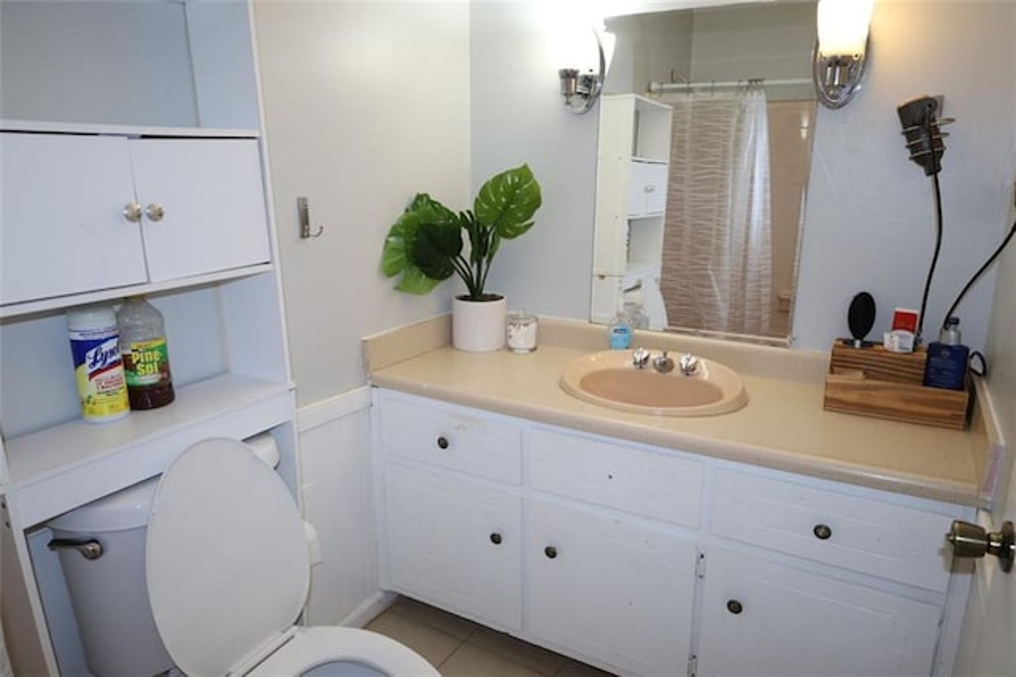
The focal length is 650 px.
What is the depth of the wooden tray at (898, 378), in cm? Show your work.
Edge pixels: (827, 372), (973, 393)
True size: about 34.1 cm
Apparent size = sqrt((973 - 827)^2 + (393 - 372)^2) = 148 px
Depth = focal length * true size / apparent size = 650 * 34.1 / 148 = 149.8 cm
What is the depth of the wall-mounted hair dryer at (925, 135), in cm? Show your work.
Edge pixels: (926, 95), (926, 176)
True size: about 18.2 cm
Apparent size = 176 - 95 = 81 px
Depth = focal length * true size / apparent size = 650 * 18.2 / 81 = 146.0 cm
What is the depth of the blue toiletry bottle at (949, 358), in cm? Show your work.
Edge pixels: (953, 316), (946, 389)
True size: about 16.3 cm
Apparent size = sqrt((953 - 946)^2 + (389 - 316)^2) = 73 px
Depth = focal length * true size / apparent size = 650 * 16.3 / 73 = 145.1 cm
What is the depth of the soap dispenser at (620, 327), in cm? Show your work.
Edge pixels: (620, 310), (621, 349)
True size: about 11.8 cm
Apparent size = sqrt((621 - 620)^2 + (349 - 310)^2) = 39 px
Depth = focal length * true size / apparent size = 650 * 11.8 / 39 = 196.7 cm
